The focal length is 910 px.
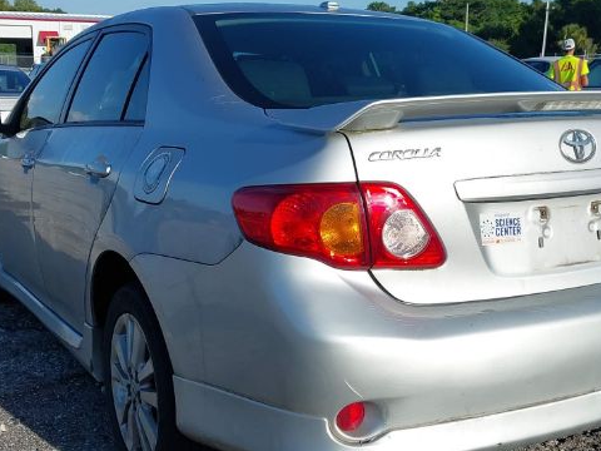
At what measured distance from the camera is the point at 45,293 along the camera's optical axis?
13.3ft

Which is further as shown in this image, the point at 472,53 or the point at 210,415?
the point at 472,53

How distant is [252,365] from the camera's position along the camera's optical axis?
7.74 ft

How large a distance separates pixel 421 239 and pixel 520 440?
0.60m

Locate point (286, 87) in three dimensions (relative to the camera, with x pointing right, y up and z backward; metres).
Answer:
(-0.04, 0.44, -2.92)

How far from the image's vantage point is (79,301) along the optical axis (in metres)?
3.50

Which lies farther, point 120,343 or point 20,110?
point 20,110

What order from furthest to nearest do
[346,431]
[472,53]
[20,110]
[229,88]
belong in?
[20,110] > [472,53] > [229,88] > [346,431]

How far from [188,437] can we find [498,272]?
1.06 metres

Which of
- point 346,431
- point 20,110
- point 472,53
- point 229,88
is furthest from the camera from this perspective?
point 20,110

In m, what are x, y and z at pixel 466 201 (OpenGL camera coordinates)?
(0.43, 0.06, -2.35)

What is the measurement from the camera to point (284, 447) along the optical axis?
91.5 inches

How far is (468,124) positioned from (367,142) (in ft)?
0.98

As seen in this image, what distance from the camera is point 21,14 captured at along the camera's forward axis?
64820 mm

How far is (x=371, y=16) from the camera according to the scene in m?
3.78

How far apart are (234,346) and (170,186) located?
583 mm

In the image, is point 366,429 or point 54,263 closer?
point 366,429

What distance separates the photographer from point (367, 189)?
2.27 m

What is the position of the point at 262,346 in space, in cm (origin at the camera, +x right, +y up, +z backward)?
(-10, -31, -231)

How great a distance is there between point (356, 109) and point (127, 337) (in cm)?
126

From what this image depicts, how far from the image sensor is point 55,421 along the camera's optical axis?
373 centimetres

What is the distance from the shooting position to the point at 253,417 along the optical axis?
7.88ft

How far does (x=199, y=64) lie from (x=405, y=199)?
1050 mm
